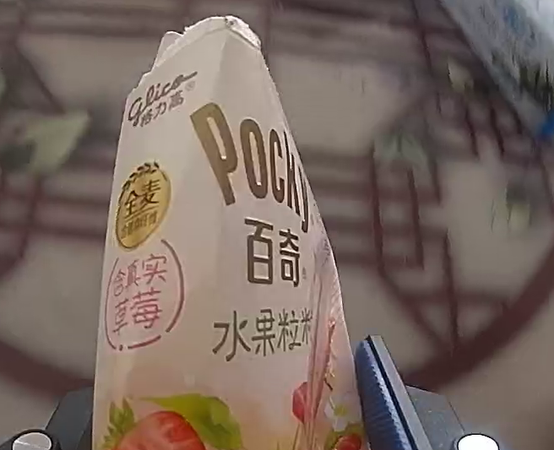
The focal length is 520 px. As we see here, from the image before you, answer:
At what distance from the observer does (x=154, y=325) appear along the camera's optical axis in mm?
67

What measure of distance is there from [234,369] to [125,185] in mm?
32

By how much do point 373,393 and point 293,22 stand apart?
0.698ft

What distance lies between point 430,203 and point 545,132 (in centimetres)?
9.1

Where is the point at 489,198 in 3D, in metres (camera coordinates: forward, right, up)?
(0.227, 0.099, 0.012)

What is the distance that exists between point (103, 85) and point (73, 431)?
0.18 m

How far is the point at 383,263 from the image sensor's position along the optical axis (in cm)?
20.3

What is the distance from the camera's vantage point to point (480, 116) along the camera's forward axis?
25.1cm

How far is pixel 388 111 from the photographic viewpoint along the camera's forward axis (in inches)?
9.46

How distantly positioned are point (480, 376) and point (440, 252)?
54 millimetres

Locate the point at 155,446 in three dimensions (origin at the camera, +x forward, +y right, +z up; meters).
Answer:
(0.062, -0.016, -0.029)

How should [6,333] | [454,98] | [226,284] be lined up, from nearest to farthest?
[226,284] → [6,333] → [454,98]

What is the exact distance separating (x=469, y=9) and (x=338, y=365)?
0.24m

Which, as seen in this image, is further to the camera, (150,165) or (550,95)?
(550,95)

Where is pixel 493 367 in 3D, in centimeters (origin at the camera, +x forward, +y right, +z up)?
(19.0, 8.7, -5.7)

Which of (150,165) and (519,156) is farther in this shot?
(519,156)

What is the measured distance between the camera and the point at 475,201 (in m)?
0.23

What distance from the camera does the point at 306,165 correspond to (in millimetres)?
218

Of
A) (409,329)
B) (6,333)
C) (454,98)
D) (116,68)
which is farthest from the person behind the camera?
(454,98)

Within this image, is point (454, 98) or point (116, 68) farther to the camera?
point (454, 98)

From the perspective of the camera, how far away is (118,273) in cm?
7.1

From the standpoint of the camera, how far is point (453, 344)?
7.56 inches

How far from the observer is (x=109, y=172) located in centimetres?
20.1
